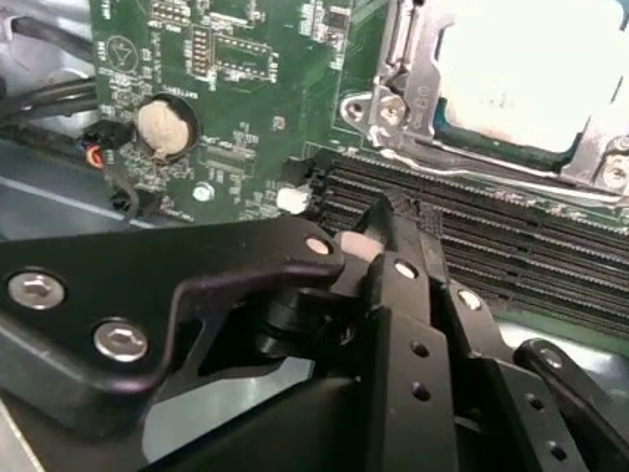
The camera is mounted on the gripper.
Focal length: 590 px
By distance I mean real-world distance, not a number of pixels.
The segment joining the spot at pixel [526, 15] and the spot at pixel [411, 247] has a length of 7.3 cm.
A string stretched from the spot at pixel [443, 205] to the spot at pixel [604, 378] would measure 8.4 cm.
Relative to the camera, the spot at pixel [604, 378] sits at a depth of 19.7 cm.
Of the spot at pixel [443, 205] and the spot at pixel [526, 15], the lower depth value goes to the spot at pixel [526, 15].
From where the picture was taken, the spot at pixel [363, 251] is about 12.7 cm away.
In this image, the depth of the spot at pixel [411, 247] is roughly 13.2 cm.
